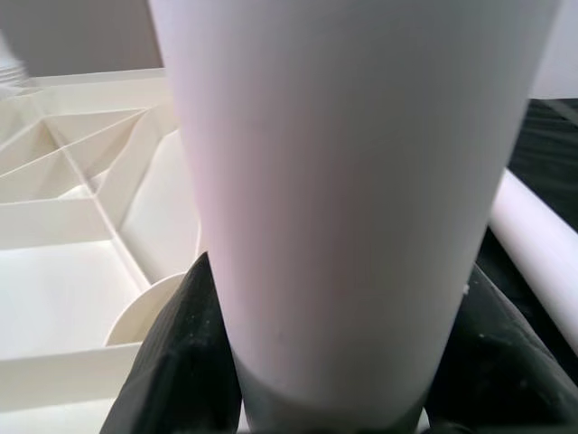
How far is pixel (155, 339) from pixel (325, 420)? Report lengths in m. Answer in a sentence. The Euclidean distance from pixel (155, 339) to pixel (325, 420) measures 0.031 m.
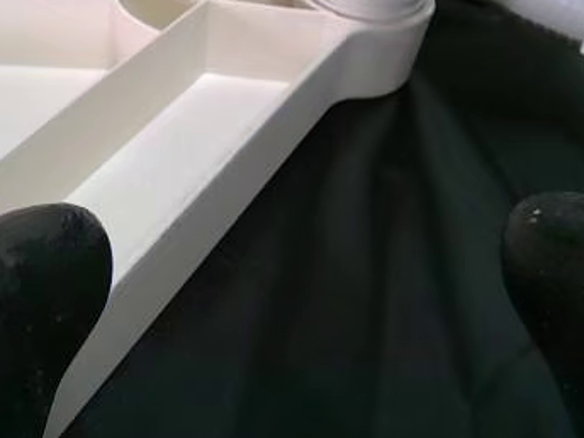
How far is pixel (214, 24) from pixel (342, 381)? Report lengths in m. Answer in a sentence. The Euclidean distance from pixel (214, 24) to pixel (342, 381) measures 0.129 m.
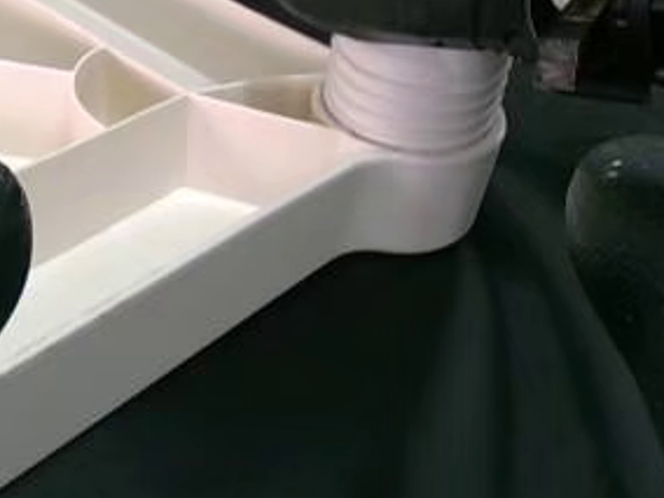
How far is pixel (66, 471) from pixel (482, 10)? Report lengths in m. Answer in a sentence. The Euclidean distance from pixel (66, 471) to pixel (482, 10) measures 0.129 m.
